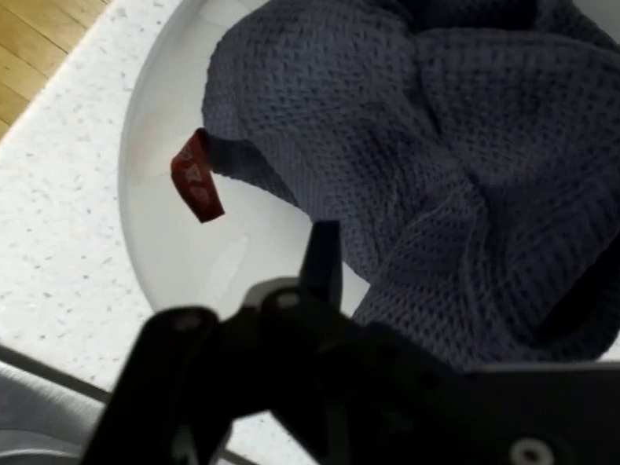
real distance the gray towel at (430,104) to the red tag at (188,165) (centimeters): 9.2
the red tag at (188,165) tip-to-tip length (centimeters): 2.9
farther item, the red tag at (188,165) vs the gray towel at (430,104): red tag
